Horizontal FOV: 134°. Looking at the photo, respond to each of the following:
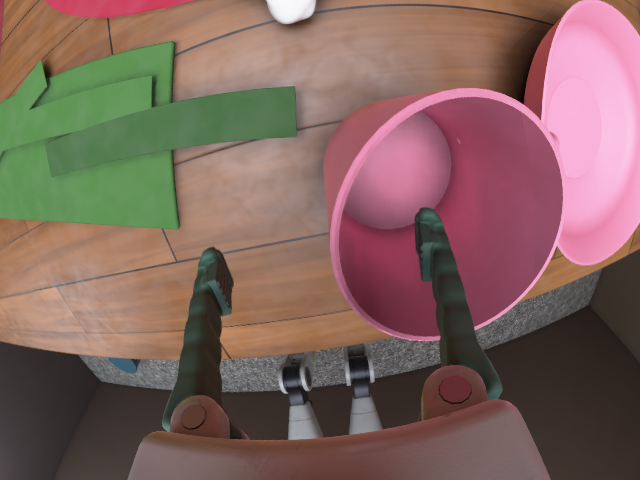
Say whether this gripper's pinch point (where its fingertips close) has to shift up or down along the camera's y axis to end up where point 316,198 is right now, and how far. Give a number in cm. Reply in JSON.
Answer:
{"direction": "up", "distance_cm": 5.1}

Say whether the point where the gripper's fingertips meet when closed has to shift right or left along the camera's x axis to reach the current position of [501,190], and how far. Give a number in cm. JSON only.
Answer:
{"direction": "right", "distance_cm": 14.8}

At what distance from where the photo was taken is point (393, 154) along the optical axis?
10.52 inches

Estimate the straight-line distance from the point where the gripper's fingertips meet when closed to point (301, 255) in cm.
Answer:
15.1

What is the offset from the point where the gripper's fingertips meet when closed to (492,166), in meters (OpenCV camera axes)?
(0.144, -0.067, 0.014)

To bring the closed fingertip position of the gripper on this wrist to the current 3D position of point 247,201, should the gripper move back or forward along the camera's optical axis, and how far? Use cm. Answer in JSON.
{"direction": "forward", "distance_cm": 11.7}

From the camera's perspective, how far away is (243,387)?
163.9 cm

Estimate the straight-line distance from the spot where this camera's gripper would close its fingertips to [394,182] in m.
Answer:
0.147

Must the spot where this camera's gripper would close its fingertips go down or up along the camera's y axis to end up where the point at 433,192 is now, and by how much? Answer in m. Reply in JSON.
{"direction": "up", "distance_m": 0.059}

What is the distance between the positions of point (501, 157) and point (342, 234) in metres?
0.141

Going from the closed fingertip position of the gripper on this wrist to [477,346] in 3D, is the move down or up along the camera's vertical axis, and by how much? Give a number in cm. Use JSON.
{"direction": "down", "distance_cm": 2.8}

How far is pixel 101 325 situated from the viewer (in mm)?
391

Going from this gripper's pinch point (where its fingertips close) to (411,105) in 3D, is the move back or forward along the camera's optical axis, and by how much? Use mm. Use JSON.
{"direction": "back", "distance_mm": 78}

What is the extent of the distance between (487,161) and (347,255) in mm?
145

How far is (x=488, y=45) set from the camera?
0.211 m

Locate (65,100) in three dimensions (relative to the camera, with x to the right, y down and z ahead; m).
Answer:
(-0.321, -0.176, 0.205)

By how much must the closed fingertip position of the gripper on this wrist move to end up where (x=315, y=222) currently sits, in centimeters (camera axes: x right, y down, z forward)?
(-0.5, -2.5, 13.0)

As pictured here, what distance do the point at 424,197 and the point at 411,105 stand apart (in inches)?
8.08

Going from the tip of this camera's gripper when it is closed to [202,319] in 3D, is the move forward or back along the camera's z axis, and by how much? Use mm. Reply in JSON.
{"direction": "back", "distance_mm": 62}

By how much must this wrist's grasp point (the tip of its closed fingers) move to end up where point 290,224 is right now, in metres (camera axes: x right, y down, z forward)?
(-0.033, -0.023, 0.130)
